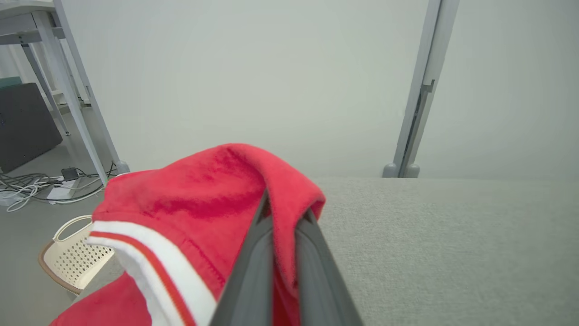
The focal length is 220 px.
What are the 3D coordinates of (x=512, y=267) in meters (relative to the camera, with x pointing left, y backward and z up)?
(-0.244, -0.231, -0.103)

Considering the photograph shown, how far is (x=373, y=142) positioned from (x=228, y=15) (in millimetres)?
549

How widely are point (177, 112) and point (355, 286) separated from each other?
0.709 m

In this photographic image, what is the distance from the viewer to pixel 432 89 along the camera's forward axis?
617mm

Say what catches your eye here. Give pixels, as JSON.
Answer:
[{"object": "red cloth", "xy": [203, 190]}]

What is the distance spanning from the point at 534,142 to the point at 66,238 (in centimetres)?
146.2

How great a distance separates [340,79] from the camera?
2.044 feet

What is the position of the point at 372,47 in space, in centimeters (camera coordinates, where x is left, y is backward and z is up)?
(-21.9, -57.8, 33.2)

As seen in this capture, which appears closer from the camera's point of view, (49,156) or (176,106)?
(176,106)

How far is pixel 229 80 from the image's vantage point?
64.3 centimetres

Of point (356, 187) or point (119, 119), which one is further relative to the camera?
point (119, 119)

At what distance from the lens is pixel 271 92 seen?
654 mm

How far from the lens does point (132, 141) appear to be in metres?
0.762

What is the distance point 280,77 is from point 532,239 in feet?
1.999

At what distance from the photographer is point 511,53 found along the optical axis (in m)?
0.551

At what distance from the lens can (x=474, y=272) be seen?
22.9 cm

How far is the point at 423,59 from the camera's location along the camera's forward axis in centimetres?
58.4

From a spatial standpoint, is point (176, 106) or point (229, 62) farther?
point (176, 106)
